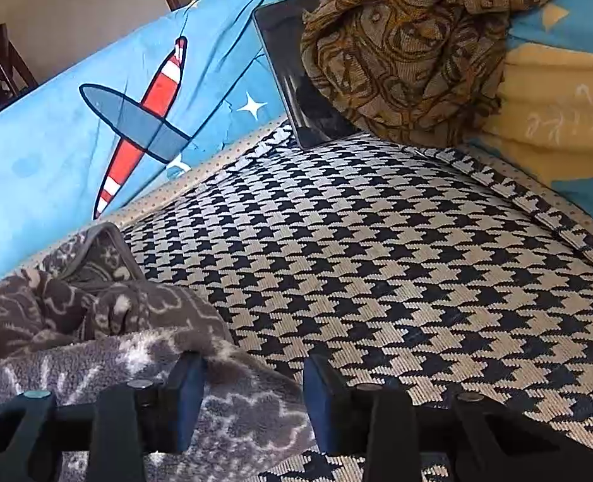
> What distance separates the spot at pixel 230,255 from the camera (centimeters)?
36.2
> distance the backrest cover at 48,168 and the spot at pixel 230,255
(in centimeters)
24.8
> ok so the crumpled cloth at 445,4 and the spot at pixel 262,79, which one is further away from the camera in this shot
spot at pixel 262,79
> Please tell me the depth of the backrest cover at 48,168 as seen from the camera. (in centimeters)
45.2
> Which of the two, the spot at pixel 146,3 or the spot at pixel 28,192, is further from the camera?
spot at pixel 146,3
> Give me the depth of the spot at pixel 470,64. (in centimeters)
25.7
> Where along the depth axis is the spot at pixel 449,310, counting from the camera (centimeters)?
25.3
